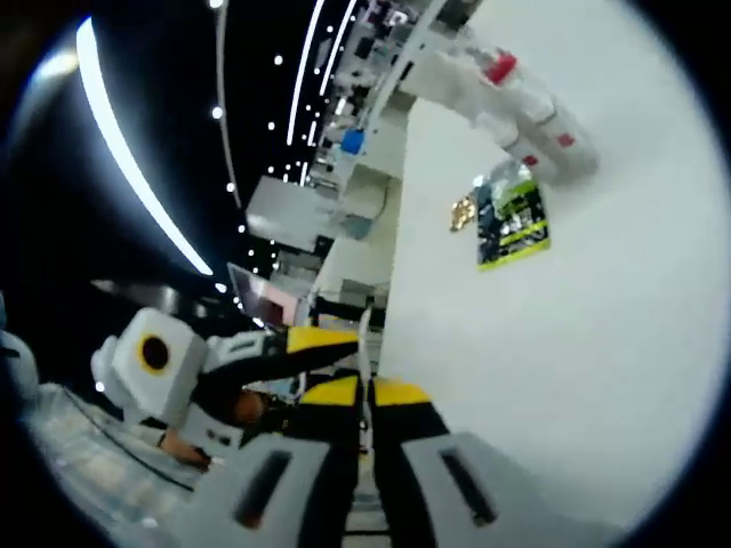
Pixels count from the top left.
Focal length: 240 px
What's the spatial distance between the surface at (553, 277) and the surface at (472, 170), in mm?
256
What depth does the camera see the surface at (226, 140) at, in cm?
257.1
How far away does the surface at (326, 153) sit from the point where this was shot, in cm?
488.3
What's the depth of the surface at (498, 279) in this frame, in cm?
26.0
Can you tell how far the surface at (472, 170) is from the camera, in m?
0.361
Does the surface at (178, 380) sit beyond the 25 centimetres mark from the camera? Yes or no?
no
